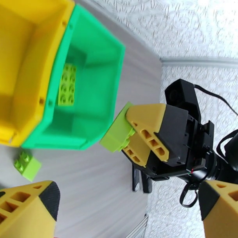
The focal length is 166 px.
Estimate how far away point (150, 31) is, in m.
0.44
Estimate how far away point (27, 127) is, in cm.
14.4
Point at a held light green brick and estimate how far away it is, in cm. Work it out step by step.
Position in the image: (118, 132)
Edges: (113, 122), (132, 135)
Span in pixels = sqrt((132 - 113)^2 + (135 - 122)^2) = 23 px
Real span: about 2.4 cm
Depth = focal length * real span / span in pixels = 166 * 2.4 / 23 = 17.3 cm
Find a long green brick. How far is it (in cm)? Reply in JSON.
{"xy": [66, 85], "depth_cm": 23.4}
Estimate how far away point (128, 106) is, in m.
0.17
